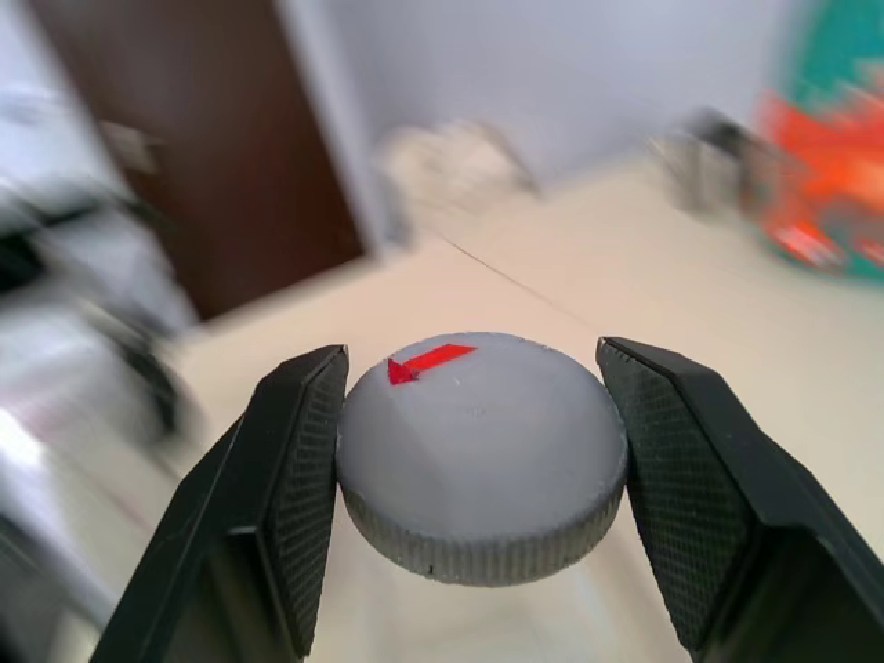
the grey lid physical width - 4cm.
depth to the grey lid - 8cm.
